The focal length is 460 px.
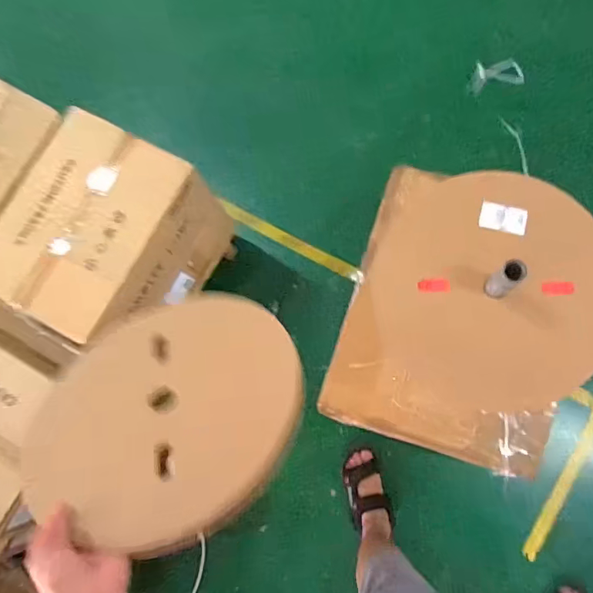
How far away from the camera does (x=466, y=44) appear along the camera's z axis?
4.966 feet

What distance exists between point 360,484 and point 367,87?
1.169 m

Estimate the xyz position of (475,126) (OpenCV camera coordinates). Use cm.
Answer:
(55.0, -50.8, 137.4)

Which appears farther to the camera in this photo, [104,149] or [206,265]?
[206,265]

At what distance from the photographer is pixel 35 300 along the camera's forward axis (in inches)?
39.33

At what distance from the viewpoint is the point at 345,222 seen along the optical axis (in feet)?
4.967

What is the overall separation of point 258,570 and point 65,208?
3.394 feet

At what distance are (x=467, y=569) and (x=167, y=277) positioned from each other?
1059 mm

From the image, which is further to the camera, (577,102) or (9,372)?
(577,102)

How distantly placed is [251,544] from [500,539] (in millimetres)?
678

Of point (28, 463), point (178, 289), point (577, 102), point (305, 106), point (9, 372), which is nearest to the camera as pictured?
point (28, 463)

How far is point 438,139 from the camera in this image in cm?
141.7

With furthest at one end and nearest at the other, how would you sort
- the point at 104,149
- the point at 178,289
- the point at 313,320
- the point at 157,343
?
the point at 313,320 → the point at 178,289 → the point at 104,149 → the point at 157,343

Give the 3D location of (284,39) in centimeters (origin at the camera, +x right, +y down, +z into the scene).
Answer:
(-2.0, -76.0, 144.7)

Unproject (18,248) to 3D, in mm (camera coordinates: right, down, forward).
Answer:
(-549, -92, 1012)

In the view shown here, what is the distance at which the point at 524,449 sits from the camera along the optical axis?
0.916m

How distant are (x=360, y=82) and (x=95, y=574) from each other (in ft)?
4.631

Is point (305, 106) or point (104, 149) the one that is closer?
point (104, 149)

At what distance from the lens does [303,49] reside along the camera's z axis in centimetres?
144.4

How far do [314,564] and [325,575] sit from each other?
1.72 inches

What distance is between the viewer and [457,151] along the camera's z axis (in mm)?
1407

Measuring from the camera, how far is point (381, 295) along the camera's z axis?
2.999 ft

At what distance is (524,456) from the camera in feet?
2.990
